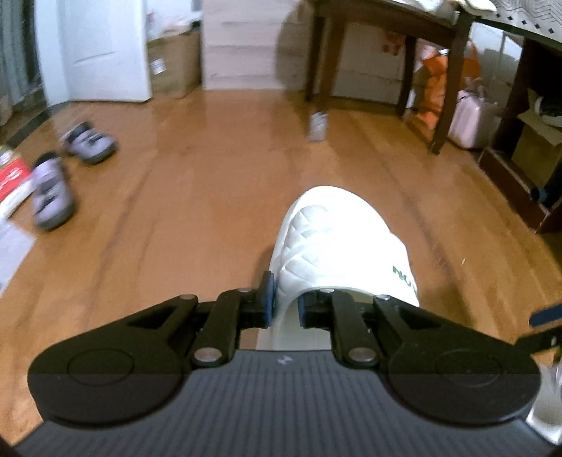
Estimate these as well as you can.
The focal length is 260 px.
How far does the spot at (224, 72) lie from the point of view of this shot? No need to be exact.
~0.97 m
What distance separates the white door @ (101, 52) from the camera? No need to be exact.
~0.77 m
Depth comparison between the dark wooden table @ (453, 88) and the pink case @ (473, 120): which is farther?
The pink case
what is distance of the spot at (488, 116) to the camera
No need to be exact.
~0.70 m
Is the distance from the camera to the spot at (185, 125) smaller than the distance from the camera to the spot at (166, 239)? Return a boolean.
False
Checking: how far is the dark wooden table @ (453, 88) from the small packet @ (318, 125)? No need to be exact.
~0.44 m
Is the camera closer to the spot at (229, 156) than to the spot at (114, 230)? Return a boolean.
False
